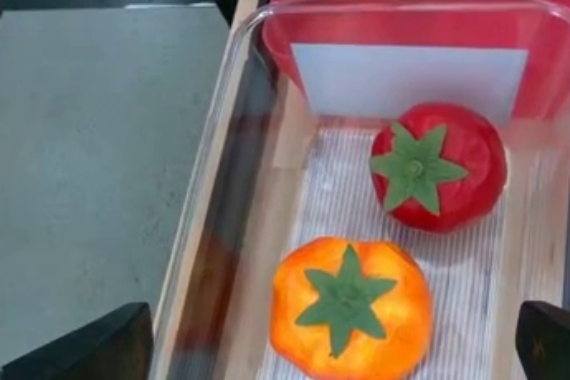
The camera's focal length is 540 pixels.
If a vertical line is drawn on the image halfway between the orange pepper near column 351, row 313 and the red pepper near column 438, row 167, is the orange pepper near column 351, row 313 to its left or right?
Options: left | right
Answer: left
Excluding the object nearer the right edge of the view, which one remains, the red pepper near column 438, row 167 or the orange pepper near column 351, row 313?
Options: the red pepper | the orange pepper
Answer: the orange pepper
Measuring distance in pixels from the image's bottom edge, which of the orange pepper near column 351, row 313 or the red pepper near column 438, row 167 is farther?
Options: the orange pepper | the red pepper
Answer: the red pepper
